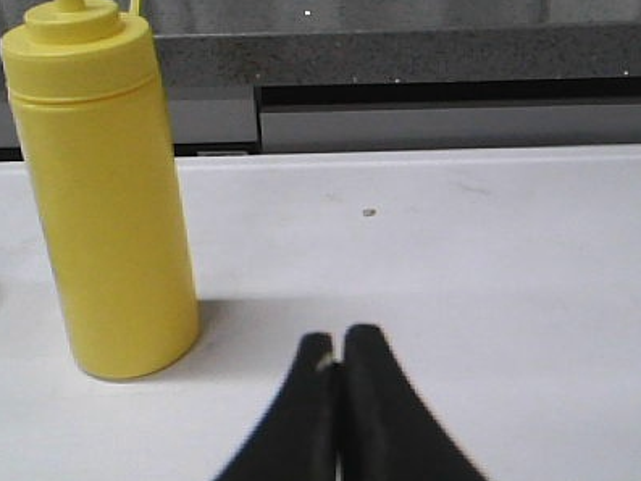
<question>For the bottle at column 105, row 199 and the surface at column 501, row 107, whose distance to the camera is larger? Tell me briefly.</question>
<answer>I'd go with the surface at column 501, row 107.</answer>
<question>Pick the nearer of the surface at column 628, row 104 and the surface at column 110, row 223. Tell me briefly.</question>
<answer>Going with the surface at column 110, row 223.</answer>
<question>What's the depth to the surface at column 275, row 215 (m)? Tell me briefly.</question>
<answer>The camera is 0.521 m from the surface at column 275, row 215.</answer>
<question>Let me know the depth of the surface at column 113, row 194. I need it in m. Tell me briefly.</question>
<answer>Estimated at 0.335 m.</answer>
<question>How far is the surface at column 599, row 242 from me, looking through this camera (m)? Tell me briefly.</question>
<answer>The depth is 0.471 m.</answer>
